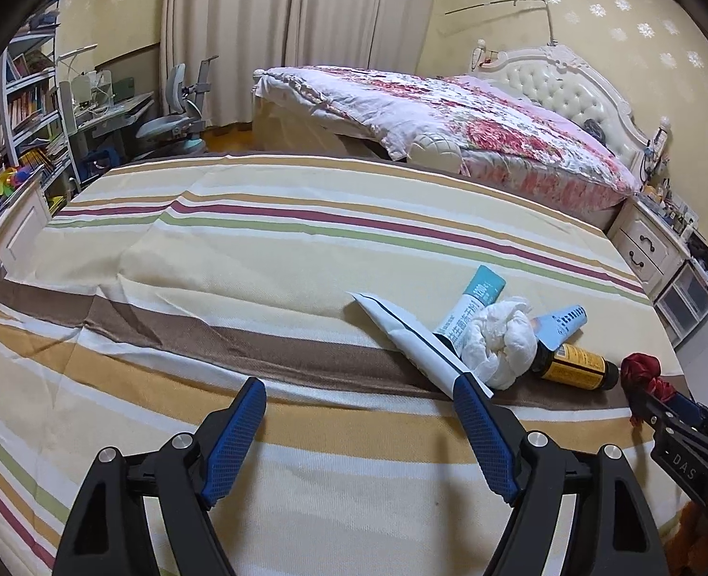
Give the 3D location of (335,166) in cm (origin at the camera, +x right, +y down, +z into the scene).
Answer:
(-2.1, -13.4, 30.3)

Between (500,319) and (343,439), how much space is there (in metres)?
0.093

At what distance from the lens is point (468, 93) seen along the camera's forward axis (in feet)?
4.703

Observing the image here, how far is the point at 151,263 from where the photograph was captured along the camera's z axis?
17.4cm

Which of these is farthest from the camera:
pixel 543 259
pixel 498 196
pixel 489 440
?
pixel 498 196

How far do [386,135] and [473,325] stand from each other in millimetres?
460

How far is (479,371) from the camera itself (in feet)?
0.417

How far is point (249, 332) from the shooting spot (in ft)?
0.487

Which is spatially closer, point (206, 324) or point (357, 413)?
point (357, 413)

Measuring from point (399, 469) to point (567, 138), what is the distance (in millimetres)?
1735

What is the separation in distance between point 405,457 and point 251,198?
0.762 feet

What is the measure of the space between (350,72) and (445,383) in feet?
5.061

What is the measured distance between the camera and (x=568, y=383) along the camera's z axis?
13.2 centimetres

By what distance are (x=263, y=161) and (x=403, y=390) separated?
11.35 inches

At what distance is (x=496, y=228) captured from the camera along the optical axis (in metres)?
0.252

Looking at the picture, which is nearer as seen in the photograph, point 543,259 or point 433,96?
point 543,259

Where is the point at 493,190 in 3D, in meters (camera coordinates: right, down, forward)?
(0.170, -0.121, 0.315)

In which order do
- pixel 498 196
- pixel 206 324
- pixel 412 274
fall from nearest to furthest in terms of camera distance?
pixel 206 324 < pixel 412 274 < pixel 498 196

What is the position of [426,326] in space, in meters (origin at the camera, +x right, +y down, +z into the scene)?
(0.042, 0.022, 0.164)

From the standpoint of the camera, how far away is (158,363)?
0.414 feet

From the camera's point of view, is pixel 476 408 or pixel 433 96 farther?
pixel 433 96

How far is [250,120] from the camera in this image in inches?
88.08

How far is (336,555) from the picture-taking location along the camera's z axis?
7.8 centimetres
